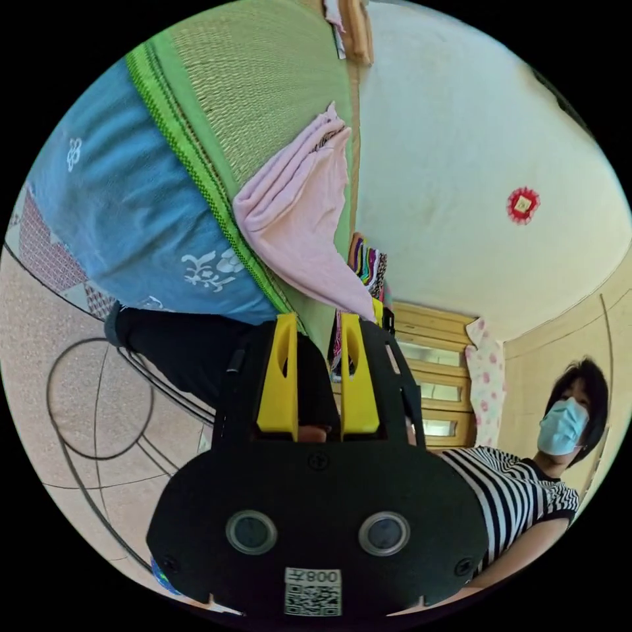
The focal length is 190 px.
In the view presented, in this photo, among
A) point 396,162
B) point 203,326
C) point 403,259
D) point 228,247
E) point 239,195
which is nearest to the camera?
point 239,195

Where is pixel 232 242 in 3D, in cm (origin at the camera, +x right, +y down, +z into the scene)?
(-7.4, -6.9, 14.2)

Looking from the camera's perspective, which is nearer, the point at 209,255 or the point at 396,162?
the point at 209,255

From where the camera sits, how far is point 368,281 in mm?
1283

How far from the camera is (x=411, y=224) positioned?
119.7cm

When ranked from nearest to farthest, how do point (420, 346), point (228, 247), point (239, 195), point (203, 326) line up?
point (239, 195) < point (228, 247) < point (203, 326) < point (420, 346)

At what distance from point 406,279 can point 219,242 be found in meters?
1.989

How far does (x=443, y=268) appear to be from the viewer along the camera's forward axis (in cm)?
149.3

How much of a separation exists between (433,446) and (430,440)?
0.086 metres

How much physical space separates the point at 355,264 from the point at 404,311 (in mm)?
1153

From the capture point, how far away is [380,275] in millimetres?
1326

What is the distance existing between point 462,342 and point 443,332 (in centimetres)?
29.7

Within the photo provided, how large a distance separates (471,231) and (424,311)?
1.208 metres

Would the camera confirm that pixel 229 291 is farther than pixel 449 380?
No

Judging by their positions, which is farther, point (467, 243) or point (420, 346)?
point (420, 346)

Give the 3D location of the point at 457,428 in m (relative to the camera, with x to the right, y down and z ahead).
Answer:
(1.601, 1.223, 1.581)

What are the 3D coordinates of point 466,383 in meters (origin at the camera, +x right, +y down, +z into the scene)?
(1.764, 0.730, 1.734)

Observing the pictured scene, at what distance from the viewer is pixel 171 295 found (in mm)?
204

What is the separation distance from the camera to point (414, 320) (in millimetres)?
2057

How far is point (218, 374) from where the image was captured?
0.285 m

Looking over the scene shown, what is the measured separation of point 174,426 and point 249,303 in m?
1.009

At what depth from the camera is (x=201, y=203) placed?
103 mm

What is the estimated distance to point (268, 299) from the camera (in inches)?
9.42
